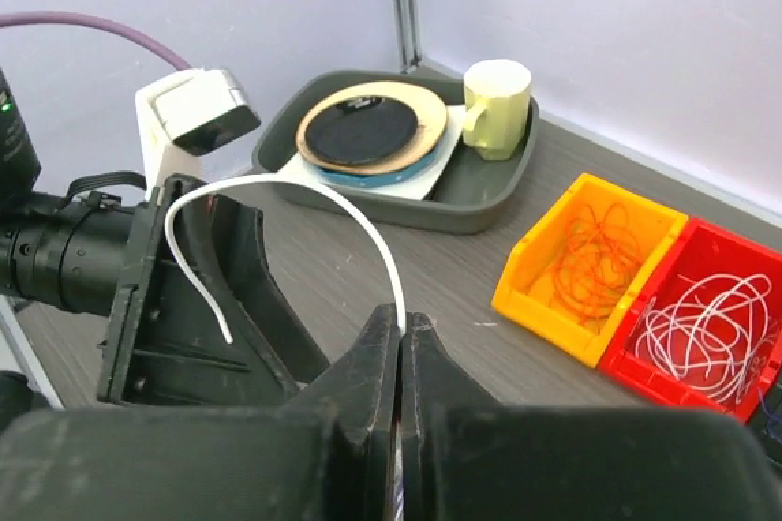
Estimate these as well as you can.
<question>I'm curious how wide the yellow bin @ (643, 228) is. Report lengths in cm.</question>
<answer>11.8 centimetres</answer>
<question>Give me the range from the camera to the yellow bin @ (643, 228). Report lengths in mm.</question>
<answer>566 millimetres</answer>
